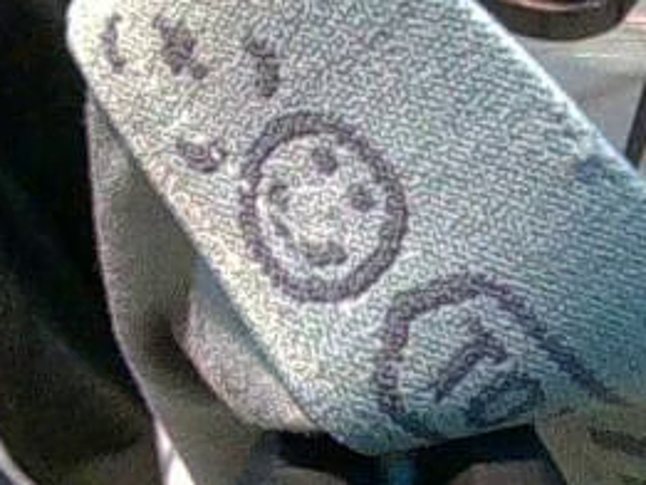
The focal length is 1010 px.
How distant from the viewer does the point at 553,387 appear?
0.229 feet

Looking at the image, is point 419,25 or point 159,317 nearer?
point 419,25

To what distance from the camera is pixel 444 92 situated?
0.066m

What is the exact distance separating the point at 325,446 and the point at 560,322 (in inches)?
0.89

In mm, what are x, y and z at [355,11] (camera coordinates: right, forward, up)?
(2, 67, 15)

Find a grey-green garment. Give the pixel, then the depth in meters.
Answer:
[488,303], 0.068 meters

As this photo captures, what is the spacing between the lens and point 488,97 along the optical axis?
0.212ft

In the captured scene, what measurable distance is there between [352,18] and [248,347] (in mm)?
28

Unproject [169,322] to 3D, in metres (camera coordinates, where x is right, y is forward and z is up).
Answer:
(-0.014, 0.091, -0.007)

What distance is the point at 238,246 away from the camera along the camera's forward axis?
76mm

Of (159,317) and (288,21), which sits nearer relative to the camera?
(288,21)

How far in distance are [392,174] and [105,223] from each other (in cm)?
3.1

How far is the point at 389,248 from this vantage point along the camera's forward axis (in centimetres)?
7.0

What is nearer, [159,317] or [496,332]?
[496,332]

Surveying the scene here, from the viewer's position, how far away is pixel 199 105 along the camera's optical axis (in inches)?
2.96

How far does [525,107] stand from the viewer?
0.210 feet

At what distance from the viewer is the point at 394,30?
0.066m
